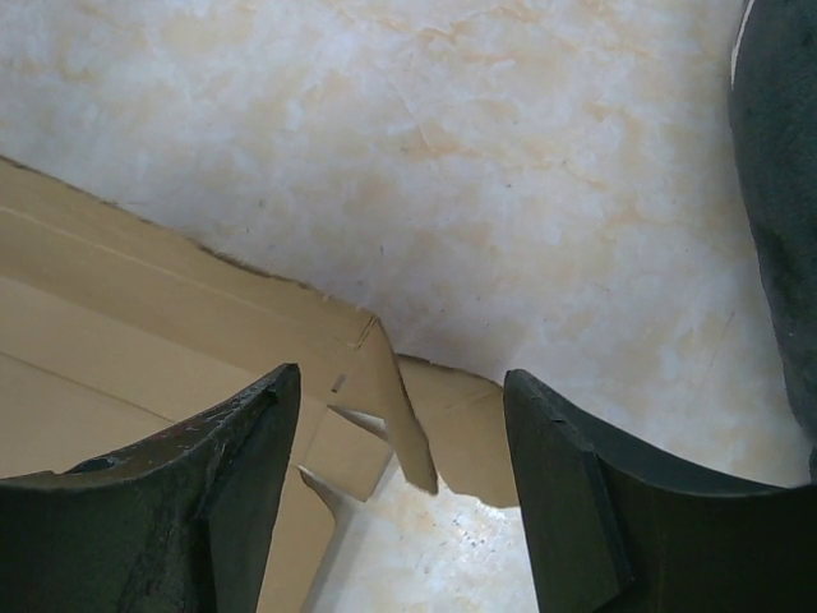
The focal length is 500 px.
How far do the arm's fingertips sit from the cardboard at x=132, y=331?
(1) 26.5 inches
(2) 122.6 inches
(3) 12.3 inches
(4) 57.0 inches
(3)
